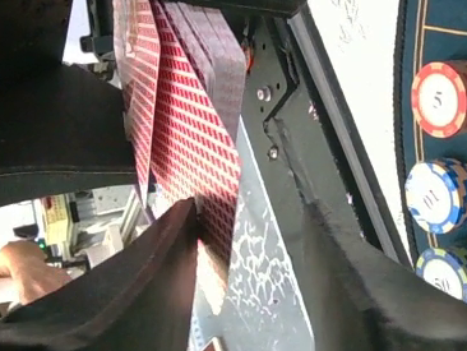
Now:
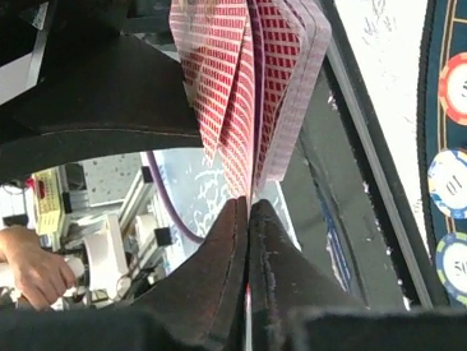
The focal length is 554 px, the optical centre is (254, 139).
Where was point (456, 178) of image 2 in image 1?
[432, 191]
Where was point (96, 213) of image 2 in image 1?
[104, 221]
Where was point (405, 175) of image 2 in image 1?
[386, 186]
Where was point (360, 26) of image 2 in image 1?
[336, 34]
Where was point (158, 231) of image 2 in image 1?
hidden
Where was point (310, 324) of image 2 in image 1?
on the gripper
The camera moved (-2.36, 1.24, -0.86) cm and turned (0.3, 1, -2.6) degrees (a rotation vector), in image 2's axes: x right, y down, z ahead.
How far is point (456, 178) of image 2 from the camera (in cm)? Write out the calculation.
In image 1: (432, 191)
Lens distortion: small
With the camera's turn undone = (432, 191) rotated by (-0.3, -1, 2.6) degrees = (419, 201)
Shift in x = 419 - 456 = -37 px
Pixels from centre = 419 - 254 = 165 px
Depth = (focal length * move right - pixels from centre * move ahead) / shift = (554 * (-2.36) - 165 * (-0.86)) / (-37) = (-1307.44 - (-141.9)) / (-37) = -1165.54 / (-37) = 31.5 cm
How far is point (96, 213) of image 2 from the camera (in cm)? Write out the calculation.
In image 1: (104, 221)
Lens distortion: small
With the camera's turn undone = (104, 221) rotated by (-0.3, -1, 2.6) degrees = (90, 217)
Shift in x = 90 - 96 = -6 px, too small to triangulate
Depth by eye ~ 220.3 cm
